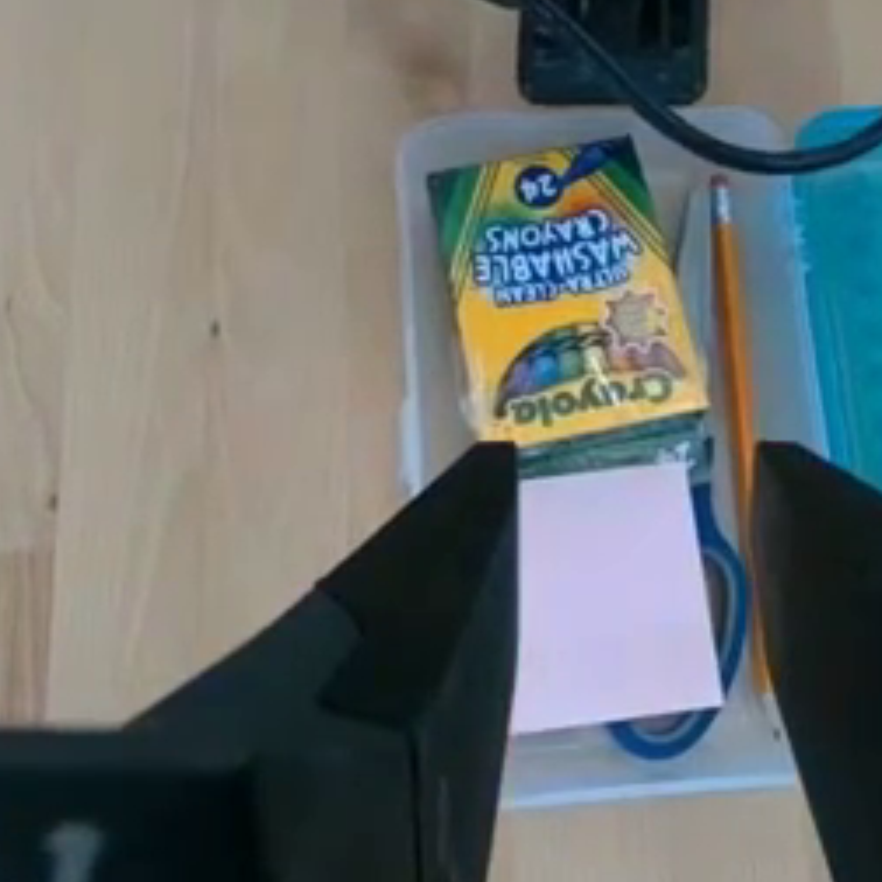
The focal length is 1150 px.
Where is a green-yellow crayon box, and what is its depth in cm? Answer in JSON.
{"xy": [579, 299], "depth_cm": 36.1}
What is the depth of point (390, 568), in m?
0.079
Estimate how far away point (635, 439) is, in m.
0.360
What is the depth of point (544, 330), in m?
0.357
